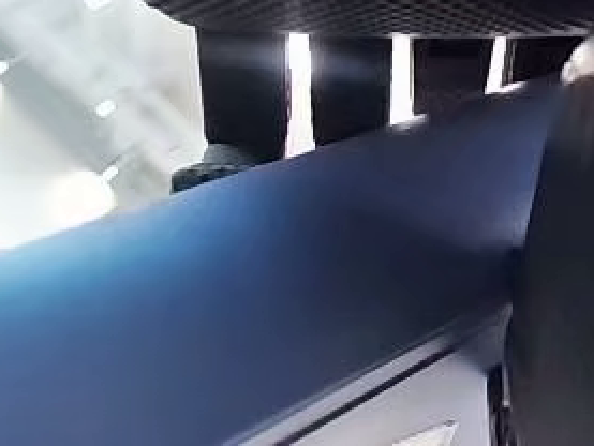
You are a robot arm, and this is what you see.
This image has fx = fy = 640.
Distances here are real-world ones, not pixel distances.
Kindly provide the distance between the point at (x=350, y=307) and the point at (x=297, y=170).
approx. 22 mm
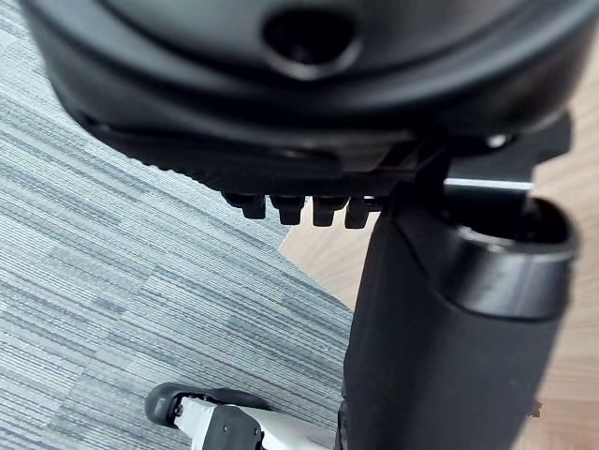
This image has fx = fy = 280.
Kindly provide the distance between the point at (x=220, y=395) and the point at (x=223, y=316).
approx. 125 mm
